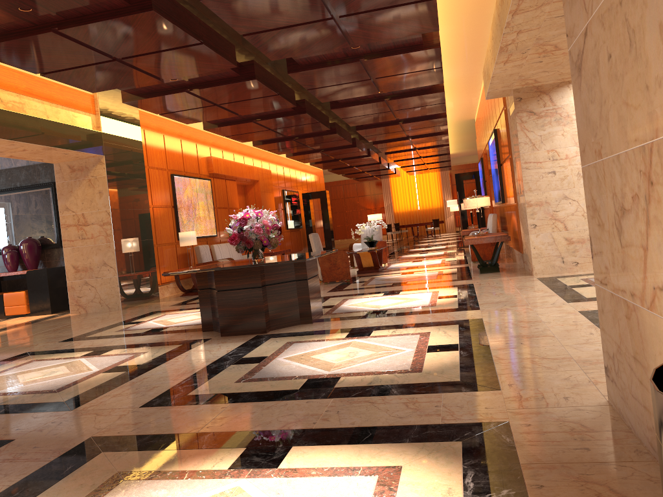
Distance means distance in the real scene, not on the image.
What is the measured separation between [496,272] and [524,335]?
192 inches

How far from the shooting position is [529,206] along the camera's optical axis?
833 centimetres

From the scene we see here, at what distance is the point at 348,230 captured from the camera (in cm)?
3398

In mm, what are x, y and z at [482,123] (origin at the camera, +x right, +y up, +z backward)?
(3993, 2686, -15152)

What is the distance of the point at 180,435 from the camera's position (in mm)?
3110

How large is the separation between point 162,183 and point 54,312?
3.30 metres

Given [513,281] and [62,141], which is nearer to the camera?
[513,281]

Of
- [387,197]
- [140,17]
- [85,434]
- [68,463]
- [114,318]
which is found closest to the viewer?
[68,463]

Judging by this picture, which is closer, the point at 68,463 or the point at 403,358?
the point at 68,463

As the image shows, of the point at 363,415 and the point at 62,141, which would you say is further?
the point at 62,141

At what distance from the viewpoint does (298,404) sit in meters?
3.44

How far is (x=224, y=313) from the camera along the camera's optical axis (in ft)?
20.1

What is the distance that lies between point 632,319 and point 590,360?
150cm

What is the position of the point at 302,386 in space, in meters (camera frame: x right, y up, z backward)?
(-0.20, -1.07, -3.82)

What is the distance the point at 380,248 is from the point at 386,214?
2181cm

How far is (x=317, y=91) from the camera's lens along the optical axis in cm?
944

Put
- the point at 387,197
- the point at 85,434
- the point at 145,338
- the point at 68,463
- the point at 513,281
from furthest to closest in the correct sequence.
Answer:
the point at 387,197
the point at 513,281
the point at 145,338
the point at 85,434
the point at 68,463

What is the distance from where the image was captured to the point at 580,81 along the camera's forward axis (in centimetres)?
274

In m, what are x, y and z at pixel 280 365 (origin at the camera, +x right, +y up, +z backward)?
(-0.40, -1.10, -4.50)

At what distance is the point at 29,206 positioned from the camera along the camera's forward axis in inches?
458

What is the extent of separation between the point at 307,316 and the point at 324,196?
53.0 feet

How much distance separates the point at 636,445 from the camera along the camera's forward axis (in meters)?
2.35

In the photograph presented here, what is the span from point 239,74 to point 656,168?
23.5 ft
